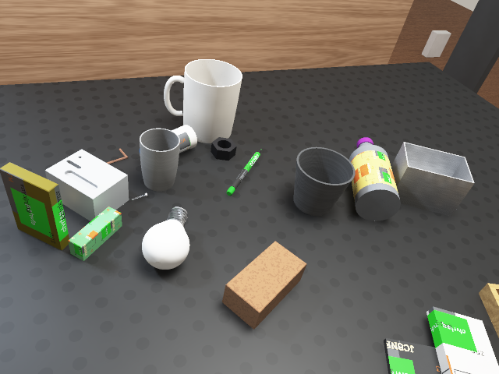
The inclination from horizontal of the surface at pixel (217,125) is 88°.
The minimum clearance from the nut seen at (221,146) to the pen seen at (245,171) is 1.2 inches.
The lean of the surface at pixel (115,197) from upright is 0°.
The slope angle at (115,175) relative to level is 0°.
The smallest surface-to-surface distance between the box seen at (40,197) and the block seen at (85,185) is 1.7 inches.
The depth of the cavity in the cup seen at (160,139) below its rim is 3.1 inches.
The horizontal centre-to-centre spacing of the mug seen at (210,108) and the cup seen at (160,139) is 6.9 inches.
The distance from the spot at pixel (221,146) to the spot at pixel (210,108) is 3.0 inches.
